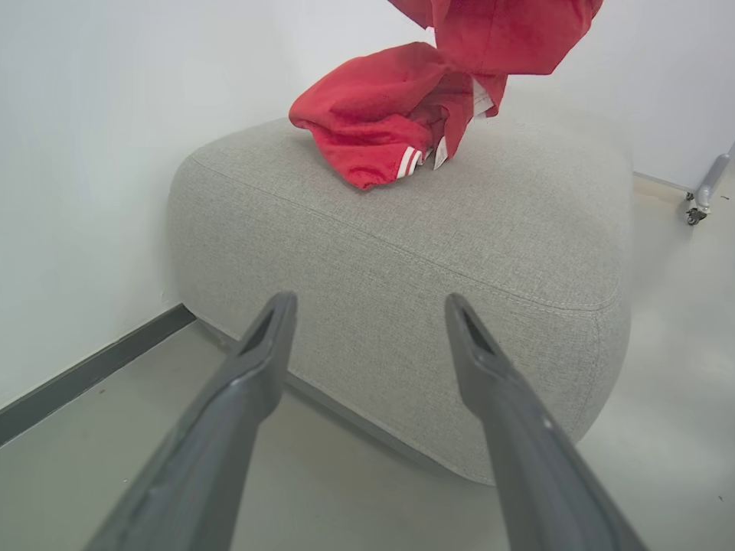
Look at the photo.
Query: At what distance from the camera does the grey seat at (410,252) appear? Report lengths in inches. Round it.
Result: 14 in.
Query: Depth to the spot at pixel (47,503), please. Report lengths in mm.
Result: 413 mm.
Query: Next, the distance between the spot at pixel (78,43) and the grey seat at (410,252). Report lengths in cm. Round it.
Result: 41 cm.
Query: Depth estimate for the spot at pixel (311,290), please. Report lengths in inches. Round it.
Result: 16 in.
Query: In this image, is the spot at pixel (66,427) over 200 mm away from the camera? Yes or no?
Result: Yes.
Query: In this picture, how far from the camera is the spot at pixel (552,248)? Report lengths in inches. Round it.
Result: 14 in.
